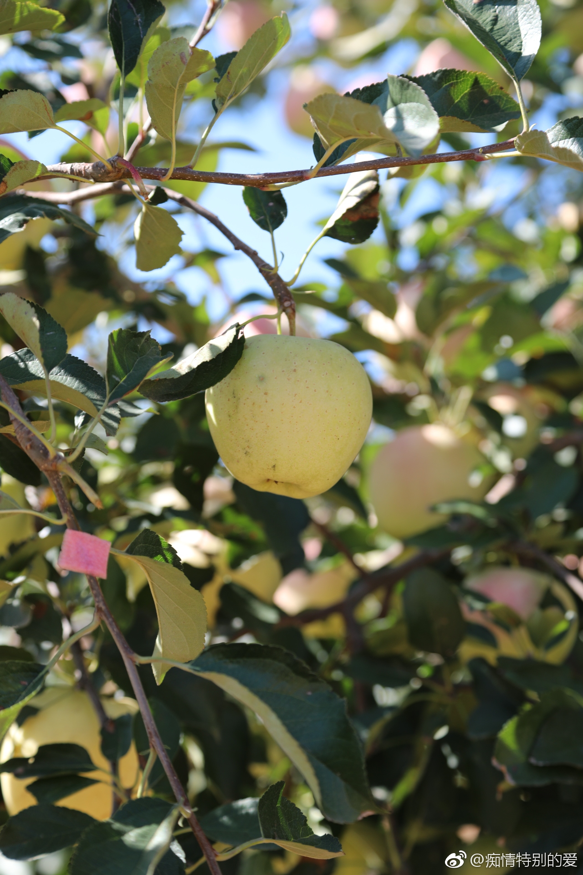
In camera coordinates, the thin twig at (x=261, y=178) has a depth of 492 millimetres.
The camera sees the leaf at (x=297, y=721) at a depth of 468 millimetres.
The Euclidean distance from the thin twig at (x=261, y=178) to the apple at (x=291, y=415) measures 108 millimetres.
